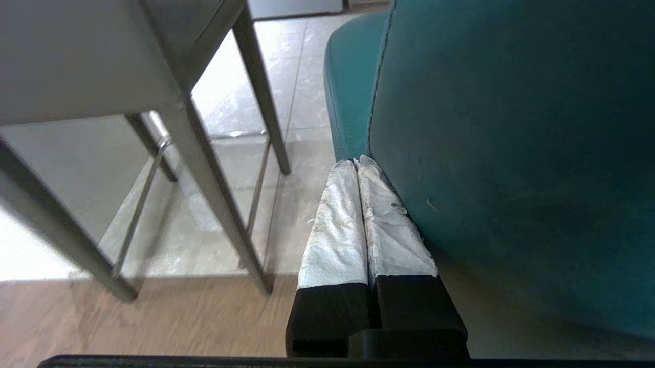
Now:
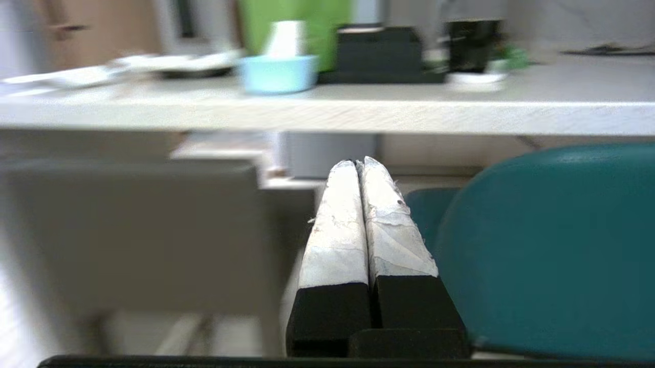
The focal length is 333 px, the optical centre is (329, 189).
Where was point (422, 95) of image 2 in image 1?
out of view
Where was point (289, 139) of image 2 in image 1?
out of view
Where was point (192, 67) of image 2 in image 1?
out of view
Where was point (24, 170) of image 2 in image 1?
out of view
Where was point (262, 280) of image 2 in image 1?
[138, 57]
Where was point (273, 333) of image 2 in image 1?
[182, 132]
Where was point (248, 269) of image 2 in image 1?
[113, 42]
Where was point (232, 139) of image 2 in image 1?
out of view
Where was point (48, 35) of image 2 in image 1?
out of view
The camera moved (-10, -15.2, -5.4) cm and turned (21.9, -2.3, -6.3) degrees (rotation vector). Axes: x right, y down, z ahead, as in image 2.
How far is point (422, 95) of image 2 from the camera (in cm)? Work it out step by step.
In image 1: out of view, so can't triangulate
Depth ≈ 44.3 cm
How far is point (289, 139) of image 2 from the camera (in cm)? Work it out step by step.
In image 1: out of view, so can't triangulate
Depth ≈ 227.2 cm
